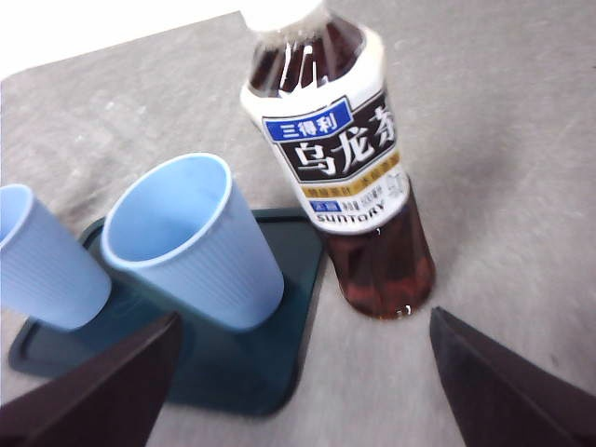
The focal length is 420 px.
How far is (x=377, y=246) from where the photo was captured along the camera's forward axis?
21.9cm

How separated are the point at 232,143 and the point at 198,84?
0.511 feet

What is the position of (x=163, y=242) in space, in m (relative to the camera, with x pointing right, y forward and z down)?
(-0.095, 0.280, 0.014)

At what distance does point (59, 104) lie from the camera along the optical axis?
2.204 feet

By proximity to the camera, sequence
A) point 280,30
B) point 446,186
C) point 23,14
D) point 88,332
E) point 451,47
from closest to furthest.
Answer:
point 280,30
point 446,186
point 88,332
point 451,47
point 23,14

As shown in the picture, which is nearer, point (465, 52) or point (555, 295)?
point (555, 295)

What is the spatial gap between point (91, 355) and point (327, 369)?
7.64 inches

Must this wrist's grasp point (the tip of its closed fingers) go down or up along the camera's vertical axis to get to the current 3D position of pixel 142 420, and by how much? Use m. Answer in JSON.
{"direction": "down", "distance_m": 0.017}

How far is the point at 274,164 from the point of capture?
0.405 metres

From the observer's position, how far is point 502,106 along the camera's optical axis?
1.146 feet

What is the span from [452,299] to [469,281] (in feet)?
0.054

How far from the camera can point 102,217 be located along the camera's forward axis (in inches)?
17.27

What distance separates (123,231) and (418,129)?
9.92 inches

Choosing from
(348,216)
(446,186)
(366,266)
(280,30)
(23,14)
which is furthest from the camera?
(23,14)

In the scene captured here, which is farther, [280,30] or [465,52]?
[465,52]

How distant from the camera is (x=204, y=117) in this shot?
1.640 feet

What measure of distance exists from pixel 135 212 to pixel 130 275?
0.131m

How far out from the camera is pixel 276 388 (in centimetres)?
26.3

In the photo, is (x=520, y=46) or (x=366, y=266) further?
(x=520, y=46)

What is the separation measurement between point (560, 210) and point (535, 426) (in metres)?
0.242

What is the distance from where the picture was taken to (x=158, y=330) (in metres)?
0.106

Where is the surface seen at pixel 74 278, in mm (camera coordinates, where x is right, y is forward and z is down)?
(-180, 328, 44)

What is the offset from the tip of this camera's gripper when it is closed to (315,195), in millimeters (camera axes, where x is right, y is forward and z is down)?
(3, 66, -42)

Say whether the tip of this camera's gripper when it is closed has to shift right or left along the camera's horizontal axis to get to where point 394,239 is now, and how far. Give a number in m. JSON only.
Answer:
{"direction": "right", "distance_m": 0.046}

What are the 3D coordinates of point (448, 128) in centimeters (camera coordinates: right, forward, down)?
(12.1, 35.5, -8.0)

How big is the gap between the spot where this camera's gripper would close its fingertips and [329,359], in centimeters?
15.8

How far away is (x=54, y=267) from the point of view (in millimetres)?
311
